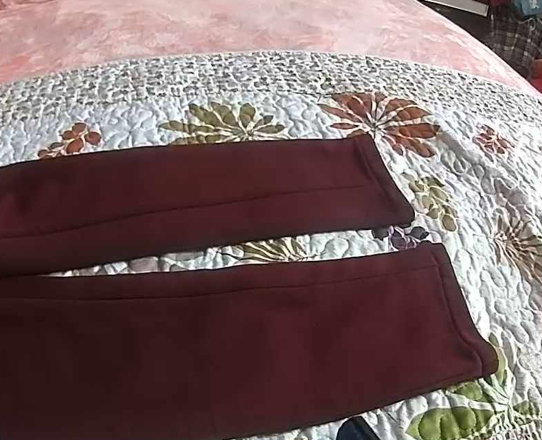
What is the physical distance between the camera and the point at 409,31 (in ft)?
2.904

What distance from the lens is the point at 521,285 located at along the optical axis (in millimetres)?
372

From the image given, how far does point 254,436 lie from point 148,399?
7.6 cm

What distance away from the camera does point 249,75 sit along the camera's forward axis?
0.600 meters

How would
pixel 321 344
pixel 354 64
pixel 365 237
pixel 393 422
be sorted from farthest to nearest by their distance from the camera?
pixel 354 64
pixel 365 237
pixel 321 344
pixel 393 422

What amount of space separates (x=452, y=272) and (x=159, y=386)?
0.906 feet

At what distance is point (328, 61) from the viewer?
0.668 meters

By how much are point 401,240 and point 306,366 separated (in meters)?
0.169

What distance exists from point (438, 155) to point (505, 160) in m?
0.120

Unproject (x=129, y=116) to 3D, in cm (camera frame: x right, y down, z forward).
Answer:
(-16.9, -13.4, 49.6)

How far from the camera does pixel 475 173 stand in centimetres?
48.0

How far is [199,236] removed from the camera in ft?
1.184

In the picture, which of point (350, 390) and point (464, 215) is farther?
point (464, 215)

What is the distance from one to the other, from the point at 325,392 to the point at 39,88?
579mm

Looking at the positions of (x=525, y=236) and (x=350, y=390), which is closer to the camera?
(x=350, y=390)

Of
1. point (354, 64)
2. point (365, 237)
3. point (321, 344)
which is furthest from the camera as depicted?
point (354, 64)

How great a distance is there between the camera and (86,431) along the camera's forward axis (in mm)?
231

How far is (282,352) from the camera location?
0.961 feet

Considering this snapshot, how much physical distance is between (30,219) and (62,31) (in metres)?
0.624

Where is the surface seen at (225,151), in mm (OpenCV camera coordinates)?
(-46, -74, 449)

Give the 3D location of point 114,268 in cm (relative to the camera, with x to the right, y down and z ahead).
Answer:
(-13.1, 3.9, 33.5)

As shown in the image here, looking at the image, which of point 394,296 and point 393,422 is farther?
point 394,296

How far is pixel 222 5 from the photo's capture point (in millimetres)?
893
